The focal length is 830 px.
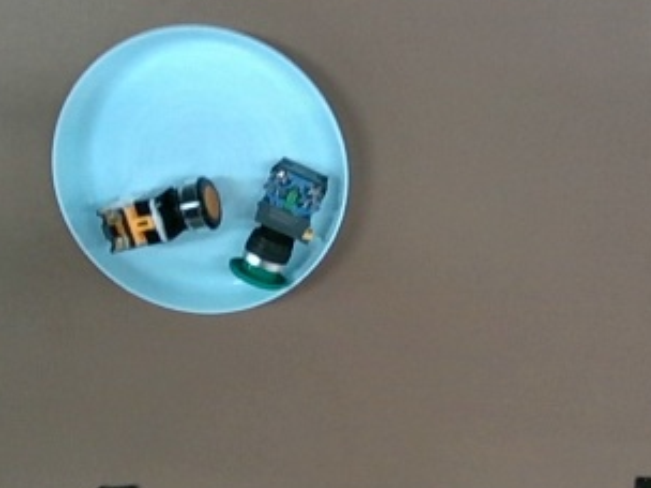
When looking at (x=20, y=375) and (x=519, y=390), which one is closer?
(x=519, y=390)

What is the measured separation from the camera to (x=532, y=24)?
494mm

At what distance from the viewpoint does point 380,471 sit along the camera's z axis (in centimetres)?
60.3

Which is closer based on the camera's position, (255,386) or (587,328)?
(587,328)

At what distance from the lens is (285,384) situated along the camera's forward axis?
0.59 metres

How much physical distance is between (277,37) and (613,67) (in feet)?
0.69

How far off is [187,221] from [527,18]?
0.24 meters

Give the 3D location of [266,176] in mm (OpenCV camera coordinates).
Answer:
(-37, -44, 546)

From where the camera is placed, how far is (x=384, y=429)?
0.59 m

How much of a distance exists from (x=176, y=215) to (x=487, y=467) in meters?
0.28

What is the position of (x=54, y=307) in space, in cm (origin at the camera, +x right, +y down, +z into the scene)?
(-18.1, 4.1, 59.6)

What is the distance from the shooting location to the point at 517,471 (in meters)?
0.59

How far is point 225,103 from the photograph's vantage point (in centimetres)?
53.6

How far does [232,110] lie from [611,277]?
0.27 metres

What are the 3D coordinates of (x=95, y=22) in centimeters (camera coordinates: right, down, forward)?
(-14.2, -13.9, 53.2)

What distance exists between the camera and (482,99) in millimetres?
513

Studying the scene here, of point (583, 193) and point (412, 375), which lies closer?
point (583, 193)

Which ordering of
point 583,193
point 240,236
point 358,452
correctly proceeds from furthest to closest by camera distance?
point 358,452
point 240,236
point 583,193

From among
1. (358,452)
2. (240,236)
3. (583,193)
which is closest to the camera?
(583,193)

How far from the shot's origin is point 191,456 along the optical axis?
2.028 feet

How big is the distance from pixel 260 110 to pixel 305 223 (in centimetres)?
7.9

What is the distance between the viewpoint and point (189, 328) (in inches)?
23.16

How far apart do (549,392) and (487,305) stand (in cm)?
7.9
